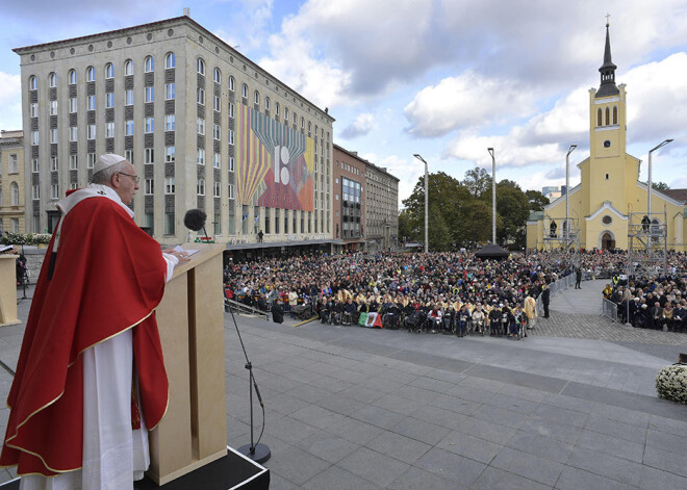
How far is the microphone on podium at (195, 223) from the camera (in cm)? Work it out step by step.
Edge pixels: (183, 220), (211, 238)
Physical span: about 27.9 cm
Apparent span = sqrt((211 - 183)^2 + (238 - 220)^2) = 33 px
Focal length: about 400 px
Depth = focal length * physical span / apparent span = 400 * 27.9 / 33 = 338.2 cm
